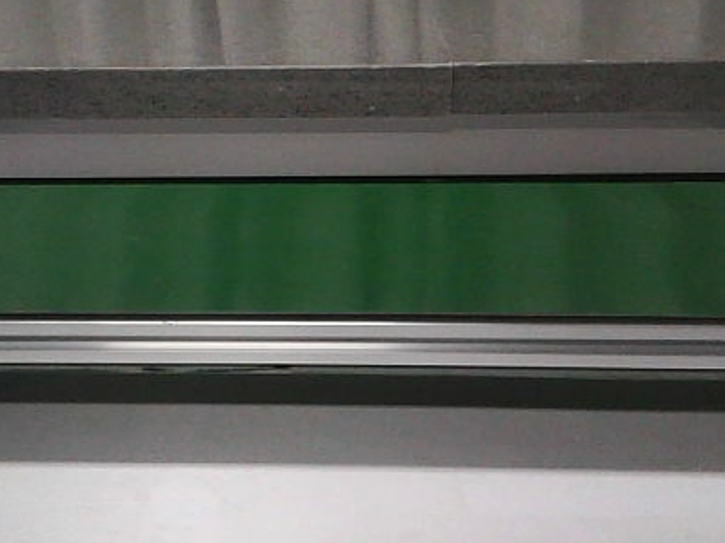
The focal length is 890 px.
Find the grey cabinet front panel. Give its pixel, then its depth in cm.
(249, 146), 69.2 cm
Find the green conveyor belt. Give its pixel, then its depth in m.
(526, 249), 0.406 m
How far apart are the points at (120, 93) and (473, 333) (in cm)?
39.5
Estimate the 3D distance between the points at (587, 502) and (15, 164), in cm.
51.4
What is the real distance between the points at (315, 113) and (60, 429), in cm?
34.8
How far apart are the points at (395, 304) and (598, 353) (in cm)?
8.3
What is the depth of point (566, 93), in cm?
64.4
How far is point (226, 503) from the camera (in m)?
0.357
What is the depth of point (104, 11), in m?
1.272
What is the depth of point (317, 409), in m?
0.415
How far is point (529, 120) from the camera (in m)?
0.671
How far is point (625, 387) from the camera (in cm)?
42.7
